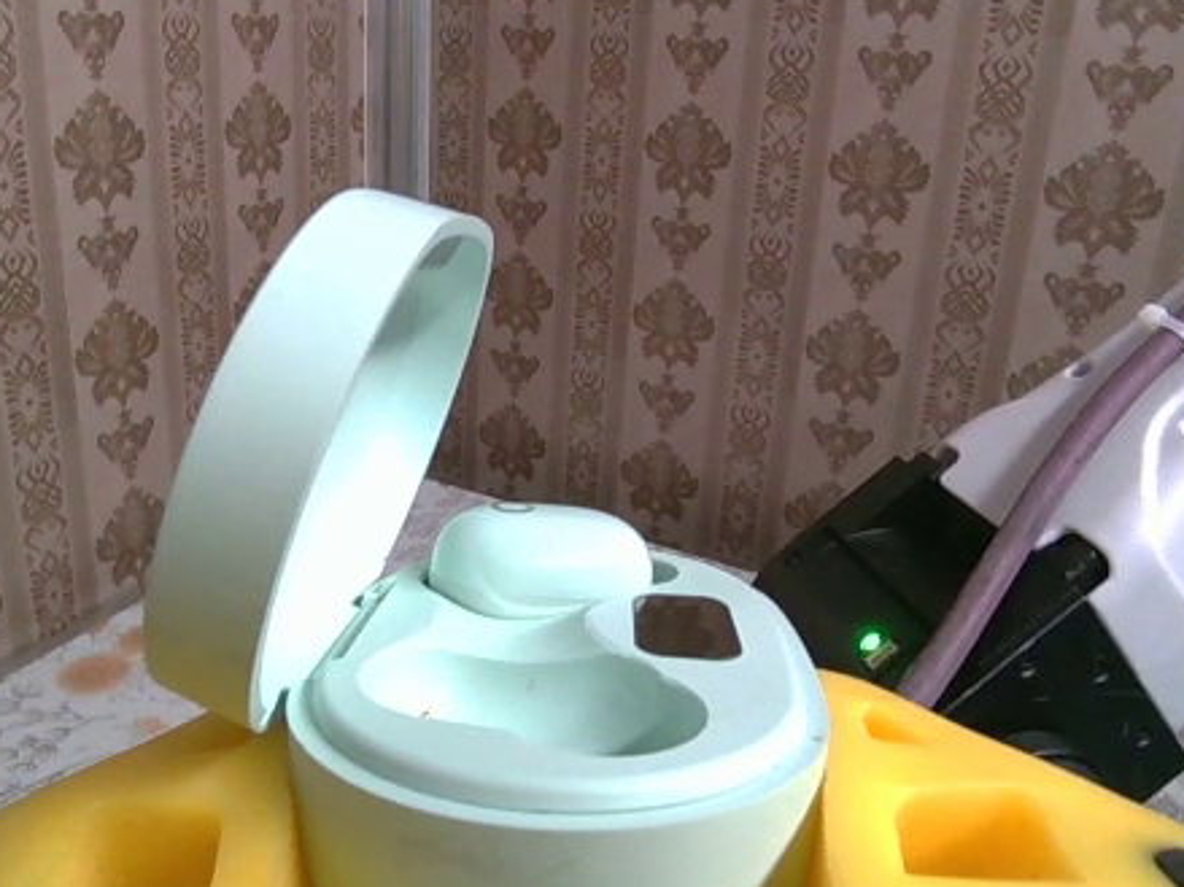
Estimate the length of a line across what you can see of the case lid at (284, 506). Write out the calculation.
Real span ≈ 3.6 cm
Opposite edges: (200, 703), (415, 202)
Span in the image = √((415 - 200)² + (703 - 202)²) = 545 px
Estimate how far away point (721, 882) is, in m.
0.06
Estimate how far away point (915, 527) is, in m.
0.23
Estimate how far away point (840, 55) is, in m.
0.72
